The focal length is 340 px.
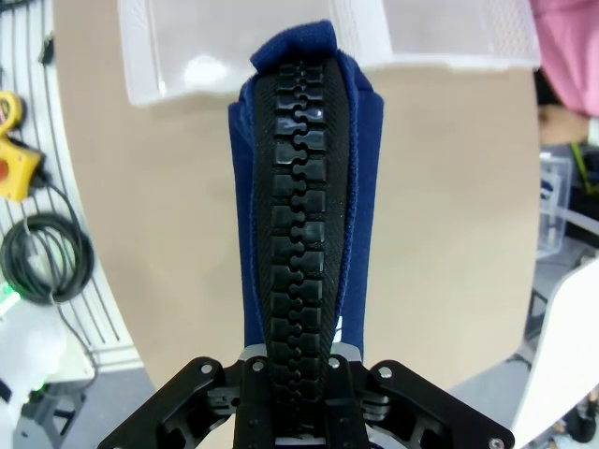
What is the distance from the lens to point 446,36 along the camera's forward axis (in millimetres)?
331

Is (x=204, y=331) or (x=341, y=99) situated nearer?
(x=341, y=99)

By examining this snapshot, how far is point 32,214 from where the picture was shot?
41.0cm

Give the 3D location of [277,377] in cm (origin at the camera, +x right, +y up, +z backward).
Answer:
(-0.6, -4.0, -8.8)

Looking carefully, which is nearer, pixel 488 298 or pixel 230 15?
pixel 230 15

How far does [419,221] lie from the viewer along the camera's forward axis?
0.393 meters

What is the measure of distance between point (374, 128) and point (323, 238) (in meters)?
0.075

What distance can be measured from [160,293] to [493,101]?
47.0cm

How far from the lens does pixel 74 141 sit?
0.288 meters

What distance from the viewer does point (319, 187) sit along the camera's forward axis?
3.07 inches

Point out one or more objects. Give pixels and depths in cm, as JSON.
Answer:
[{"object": "pouch", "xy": [304, 187], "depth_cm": 7.8}]

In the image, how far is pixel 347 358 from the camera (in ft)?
0.376

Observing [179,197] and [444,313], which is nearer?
[179,197]

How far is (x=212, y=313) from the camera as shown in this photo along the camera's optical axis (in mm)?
373

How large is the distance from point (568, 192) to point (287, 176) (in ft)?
6.543

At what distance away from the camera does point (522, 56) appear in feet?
0.981

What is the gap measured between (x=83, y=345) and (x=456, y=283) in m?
0.596

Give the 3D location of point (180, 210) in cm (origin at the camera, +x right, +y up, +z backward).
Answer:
(-12.2, 2.1, -33.3)
